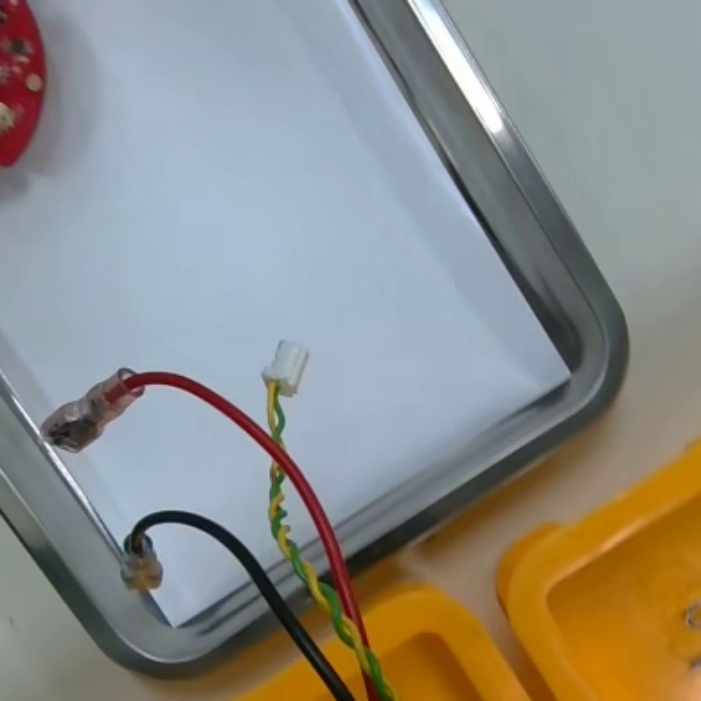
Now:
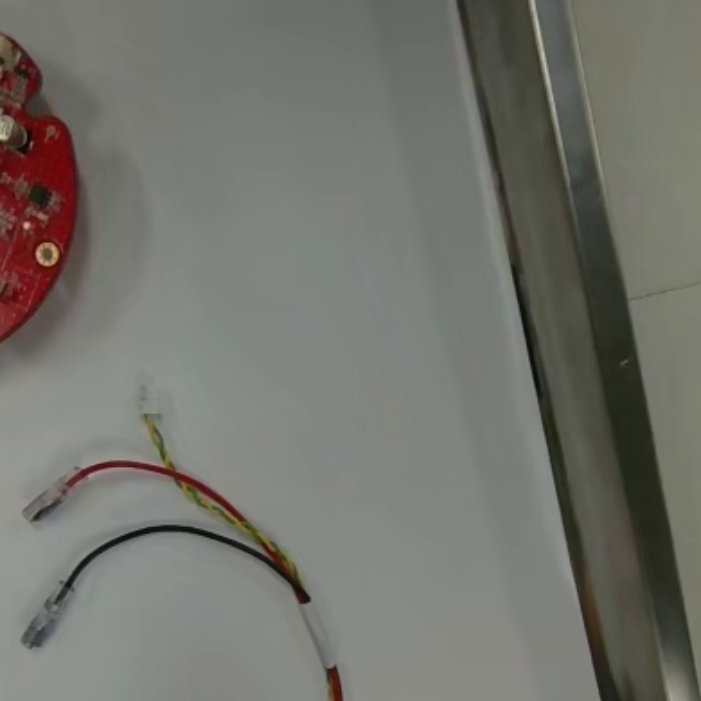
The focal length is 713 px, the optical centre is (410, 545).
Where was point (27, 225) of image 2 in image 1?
[16, 68]
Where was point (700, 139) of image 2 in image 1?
out of view
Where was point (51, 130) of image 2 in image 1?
[14, 1]
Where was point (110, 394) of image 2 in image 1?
[104, 181]
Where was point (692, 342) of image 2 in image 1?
[506, 11]
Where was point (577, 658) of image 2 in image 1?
[501, 282]
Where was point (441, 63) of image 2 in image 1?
out of view
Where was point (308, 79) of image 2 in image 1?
out of view
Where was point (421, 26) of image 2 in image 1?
out of view
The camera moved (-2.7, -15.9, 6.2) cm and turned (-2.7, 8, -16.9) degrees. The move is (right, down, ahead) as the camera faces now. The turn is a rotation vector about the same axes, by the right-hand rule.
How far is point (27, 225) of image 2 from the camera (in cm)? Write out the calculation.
Same point in image 1: (16, 68)
Lens distortion: too large to triangulate
Depth by eye ≈ 18.6 cm
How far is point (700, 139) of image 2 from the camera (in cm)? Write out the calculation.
Same point in image 1: out of view, so can't triangulate
Depth by eye ≈ 22.2 cm
